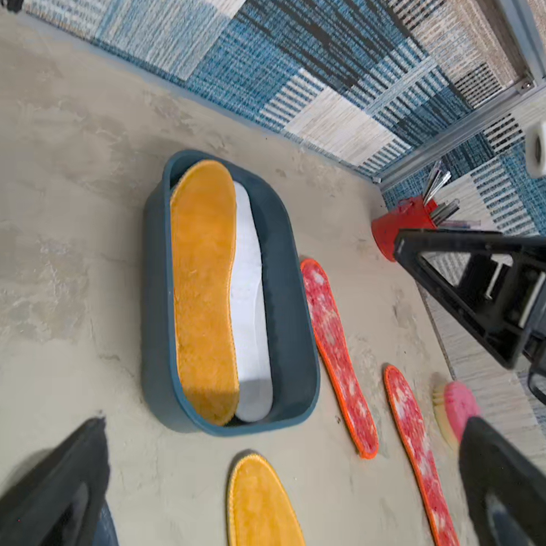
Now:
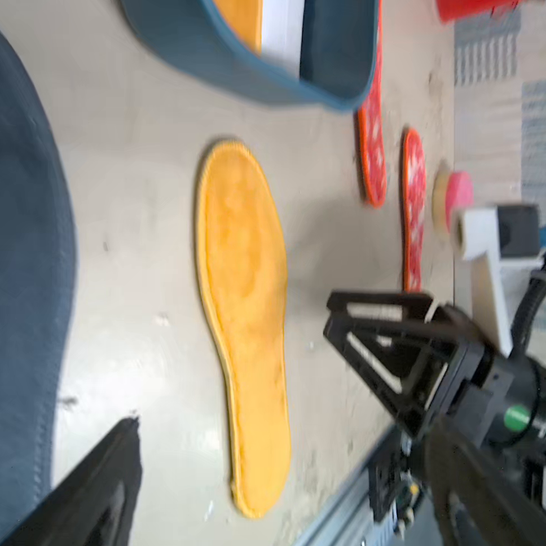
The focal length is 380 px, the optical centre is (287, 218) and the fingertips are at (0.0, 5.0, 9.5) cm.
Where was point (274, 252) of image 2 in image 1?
[292, 539]
